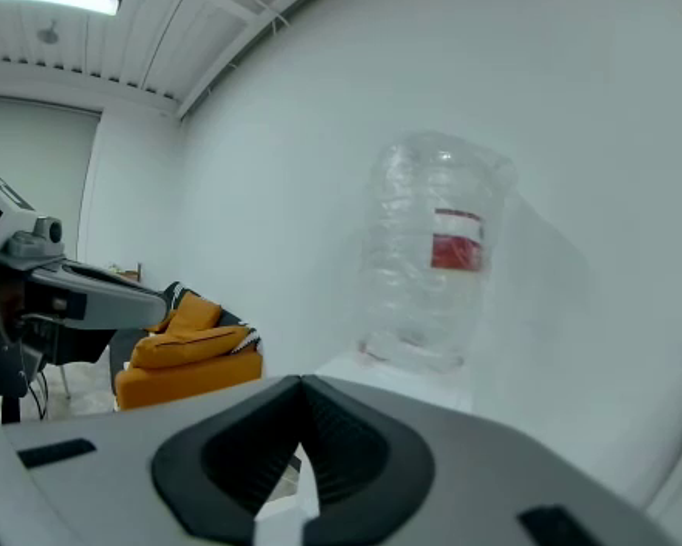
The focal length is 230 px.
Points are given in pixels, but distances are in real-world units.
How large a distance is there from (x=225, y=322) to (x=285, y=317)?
0.477m

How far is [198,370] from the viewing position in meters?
0.843

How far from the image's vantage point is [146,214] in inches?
82.25

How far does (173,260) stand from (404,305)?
100.41 inches

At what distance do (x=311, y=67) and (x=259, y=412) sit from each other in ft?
4.755

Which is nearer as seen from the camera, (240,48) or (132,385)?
(132,385)

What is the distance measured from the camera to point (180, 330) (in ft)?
4.089

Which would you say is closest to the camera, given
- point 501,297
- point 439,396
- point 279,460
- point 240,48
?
point 279,460

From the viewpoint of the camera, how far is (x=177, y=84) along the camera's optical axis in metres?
1.864

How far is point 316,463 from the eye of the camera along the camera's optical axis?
92 millimetres

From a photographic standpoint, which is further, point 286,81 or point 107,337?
point 286,81

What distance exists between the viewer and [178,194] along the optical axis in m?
2.165

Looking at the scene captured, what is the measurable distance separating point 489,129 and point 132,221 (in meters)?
3.120

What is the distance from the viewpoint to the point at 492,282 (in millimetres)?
568

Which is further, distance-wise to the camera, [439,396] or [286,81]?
[286,81]

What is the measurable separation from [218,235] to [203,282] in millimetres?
409

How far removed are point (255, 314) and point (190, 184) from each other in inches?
66.10

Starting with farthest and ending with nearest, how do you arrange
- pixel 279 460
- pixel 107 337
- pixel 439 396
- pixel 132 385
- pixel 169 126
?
pixel 169 126
pixel 132 385
pixel 439 396
pixel 107 337
pixel 279 460

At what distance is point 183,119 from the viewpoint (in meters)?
2.329

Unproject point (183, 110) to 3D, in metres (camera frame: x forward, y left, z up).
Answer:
(2.175, 1.957, 2.110)

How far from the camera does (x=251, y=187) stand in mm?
1227

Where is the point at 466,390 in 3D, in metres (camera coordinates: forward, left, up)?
(0.410, -0.245, -0.223)

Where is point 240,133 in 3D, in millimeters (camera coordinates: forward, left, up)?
(1367, 673, 976)
